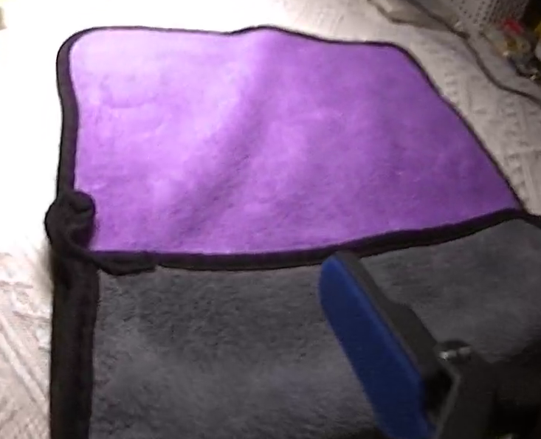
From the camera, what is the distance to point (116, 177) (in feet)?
0.668

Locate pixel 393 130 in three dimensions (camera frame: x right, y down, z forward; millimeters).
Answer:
(86, -57, 301)

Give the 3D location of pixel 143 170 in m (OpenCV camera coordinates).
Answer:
(-0.061, -0.023, 0.211)

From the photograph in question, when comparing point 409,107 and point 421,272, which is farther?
point 409,107

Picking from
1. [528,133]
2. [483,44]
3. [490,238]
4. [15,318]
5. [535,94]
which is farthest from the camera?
[483,44]

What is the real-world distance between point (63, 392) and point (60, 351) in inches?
0.60

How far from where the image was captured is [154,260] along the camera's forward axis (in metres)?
0.178

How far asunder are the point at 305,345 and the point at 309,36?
0.270m

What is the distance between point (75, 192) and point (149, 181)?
0.128 feet

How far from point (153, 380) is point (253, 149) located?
0.143 metres

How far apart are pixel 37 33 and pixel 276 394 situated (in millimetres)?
268

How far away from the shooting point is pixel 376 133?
0.959 ft

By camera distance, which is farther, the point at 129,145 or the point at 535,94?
the point at 535,94

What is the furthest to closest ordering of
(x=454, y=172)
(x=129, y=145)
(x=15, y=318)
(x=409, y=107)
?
(x=409, y=107)
(x=454, y=172)
(x=129, y=145)
(x=15, y=318)

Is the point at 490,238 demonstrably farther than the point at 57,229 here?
Yes

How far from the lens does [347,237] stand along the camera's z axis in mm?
227

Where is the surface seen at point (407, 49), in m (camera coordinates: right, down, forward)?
(0.143, -0.158, 0.415)

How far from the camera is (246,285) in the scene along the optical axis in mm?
185

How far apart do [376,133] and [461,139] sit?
8.4cm

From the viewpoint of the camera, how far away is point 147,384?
0.443 feet

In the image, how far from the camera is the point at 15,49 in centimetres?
24.1

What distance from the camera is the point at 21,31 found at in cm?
25.4

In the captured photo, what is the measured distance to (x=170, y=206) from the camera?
203 mm
